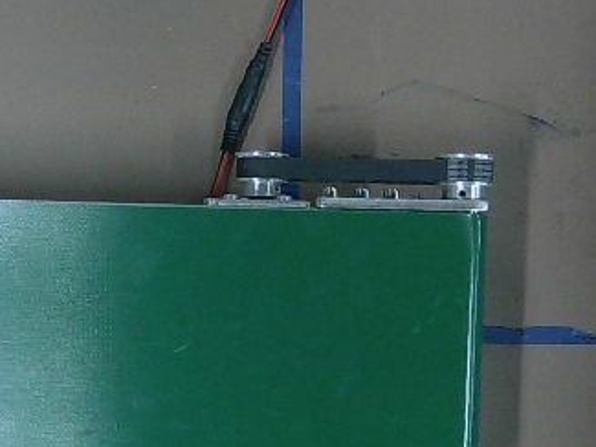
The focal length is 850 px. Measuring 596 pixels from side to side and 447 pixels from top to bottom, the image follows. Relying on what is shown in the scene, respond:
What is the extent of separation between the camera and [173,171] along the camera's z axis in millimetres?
456

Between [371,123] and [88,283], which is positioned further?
[371,123]

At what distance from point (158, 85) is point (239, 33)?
0.050 m

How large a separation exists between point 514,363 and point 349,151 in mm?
146

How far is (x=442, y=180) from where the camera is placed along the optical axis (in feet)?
1.299

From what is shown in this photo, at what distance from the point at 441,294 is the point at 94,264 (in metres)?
0.161

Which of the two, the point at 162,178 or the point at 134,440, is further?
the point at 162,178

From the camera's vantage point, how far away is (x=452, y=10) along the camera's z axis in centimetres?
46.1

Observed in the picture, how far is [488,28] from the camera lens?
1.511 ft

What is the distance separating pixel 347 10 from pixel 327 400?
0.678 ft

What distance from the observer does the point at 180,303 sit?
39.2cm

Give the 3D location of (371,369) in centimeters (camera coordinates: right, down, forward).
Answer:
(3.4, 6.8, 39.1)

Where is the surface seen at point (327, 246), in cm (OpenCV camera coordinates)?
(1.4, 1.1, 39.3)

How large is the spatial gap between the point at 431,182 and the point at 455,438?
0.120 metres

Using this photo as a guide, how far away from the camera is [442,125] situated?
0.459 meters

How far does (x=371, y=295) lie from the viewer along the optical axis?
392mm

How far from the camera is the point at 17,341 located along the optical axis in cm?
39.2

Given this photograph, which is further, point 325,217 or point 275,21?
point 275,21

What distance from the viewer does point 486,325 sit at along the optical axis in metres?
0.457

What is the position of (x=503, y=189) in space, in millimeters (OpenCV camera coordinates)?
(110, -18, 459)

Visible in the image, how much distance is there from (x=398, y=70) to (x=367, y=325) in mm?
146
